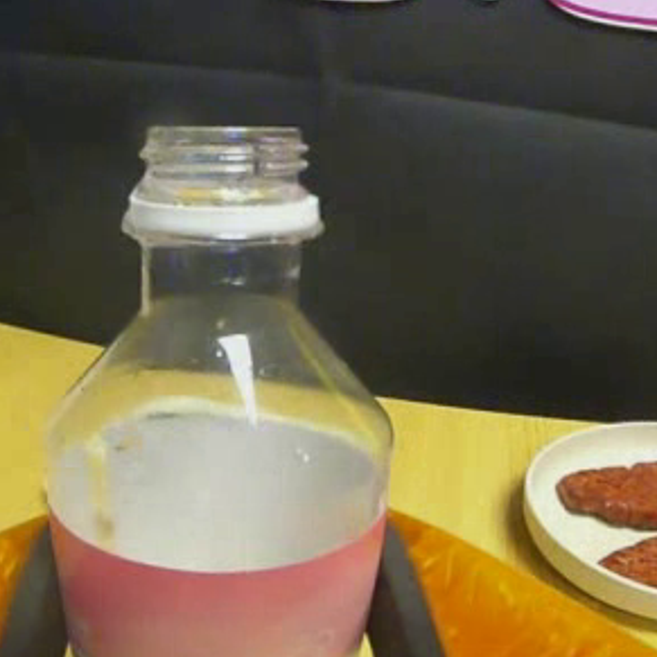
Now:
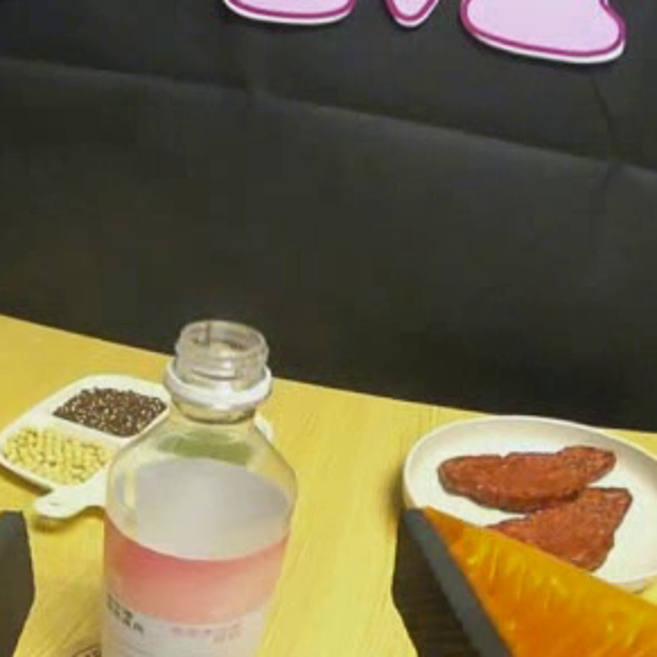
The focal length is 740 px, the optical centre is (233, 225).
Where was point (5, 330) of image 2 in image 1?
[60, 353]
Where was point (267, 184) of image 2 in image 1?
[345, 178]
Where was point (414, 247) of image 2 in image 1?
[509, 241]
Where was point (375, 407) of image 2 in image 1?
[475, 422]
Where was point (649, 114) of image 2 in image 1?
out of view
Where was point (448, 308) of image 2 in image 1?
[548, 308]
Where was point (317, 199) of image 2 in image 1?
[401, 193]
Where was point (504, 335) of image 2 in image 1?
[610, 335]
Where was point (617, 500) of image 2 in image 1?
out of view
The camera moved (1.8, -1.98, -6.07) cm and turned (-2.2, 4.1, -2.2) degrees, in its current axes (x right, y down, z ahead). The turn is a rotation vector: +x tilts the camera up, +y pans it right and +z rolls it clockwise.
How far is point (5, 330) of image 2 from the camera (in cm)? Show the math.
In image 1: (60, 353)
Lens distortion: too large to triangulate
Depth by eye ≈ 63.3 cm
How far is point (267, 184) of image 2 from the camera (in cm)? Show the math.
In image 1: (345, 178)
Lens distortion: too large to triangulate
Depth by eye ≈ 62.2 cm
